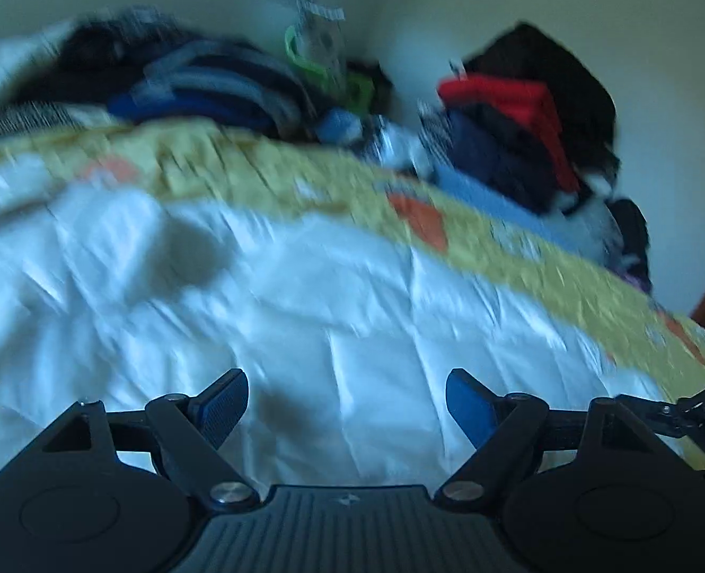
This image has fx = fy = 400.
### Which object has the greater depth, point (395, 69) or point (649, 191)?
point (395, 69)

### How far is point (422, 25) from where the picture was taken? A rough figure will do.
2.2 m

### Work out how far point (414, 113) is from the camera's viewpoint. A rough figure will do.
2.4 m

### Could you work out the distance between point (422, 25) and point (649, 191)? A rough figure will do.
1.7 m

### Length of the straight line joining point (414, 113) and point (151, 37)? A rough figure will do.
2.1 m

